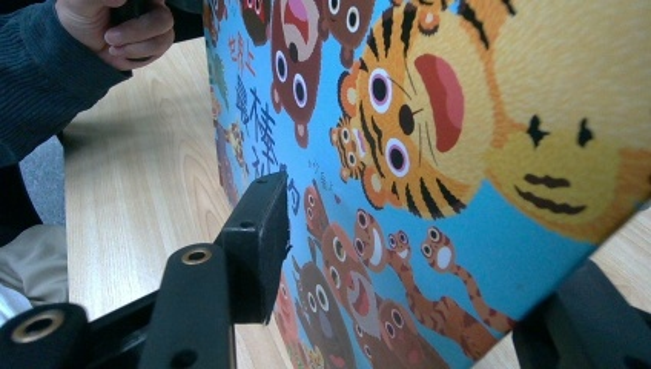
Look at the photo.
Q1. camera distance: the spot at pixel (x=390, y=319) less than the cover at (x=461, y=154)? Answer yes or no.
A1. No.

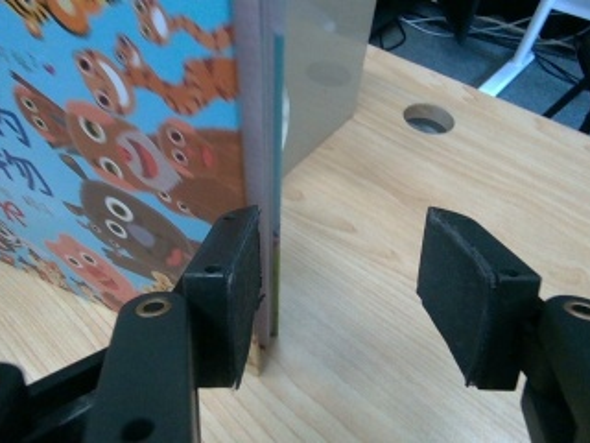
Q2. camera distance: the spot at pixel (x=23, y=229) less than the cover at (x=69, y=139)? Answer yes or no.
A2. No.

